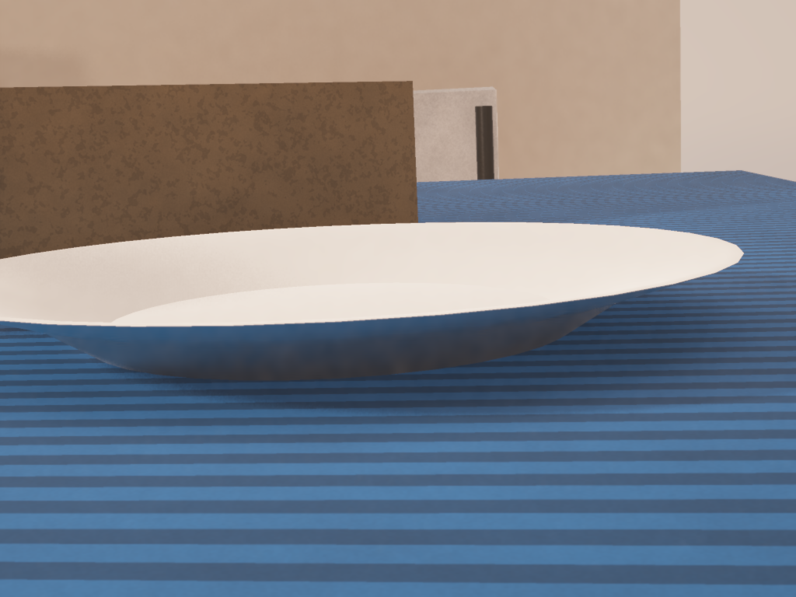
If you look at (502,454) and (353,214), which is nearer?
(502,454)

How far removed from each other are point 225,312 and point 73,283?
0.158 feet

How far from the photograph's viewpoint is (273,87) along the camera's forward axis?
0.526 m

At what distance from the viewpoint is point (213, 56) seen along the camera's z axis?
13.932 feet

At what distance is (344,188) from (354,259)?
0.619ft

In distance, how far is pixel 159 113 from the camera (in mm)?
500

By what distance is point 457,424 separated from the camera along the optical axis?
19.4 centimetres

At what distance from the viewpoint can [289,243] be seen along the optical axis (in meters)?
0.378

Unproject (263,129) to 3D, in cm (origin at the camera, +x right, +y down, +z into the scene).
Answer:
(-6.3, -7.8, 52.5)

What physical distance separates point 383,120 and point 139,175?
0.127 m

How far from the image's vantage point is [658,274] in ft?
0.908

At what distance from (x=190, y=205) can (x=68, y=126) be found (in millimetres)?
64

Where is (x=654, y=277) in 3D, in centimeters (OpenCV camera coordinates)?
(6.2, -0.5, 27.3)

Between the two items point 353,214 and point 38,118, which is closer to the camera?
point 38,118

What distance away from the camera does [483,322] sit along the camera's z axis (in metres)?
0.212

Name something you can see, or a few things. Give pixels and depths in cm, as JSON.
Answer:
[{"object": "plate", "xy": [341, 290], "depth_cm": 33.8}]

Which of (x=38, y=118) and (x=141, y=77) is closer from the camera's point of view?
(x=38, y=118)

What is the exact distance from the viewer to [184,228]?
51.1 cm
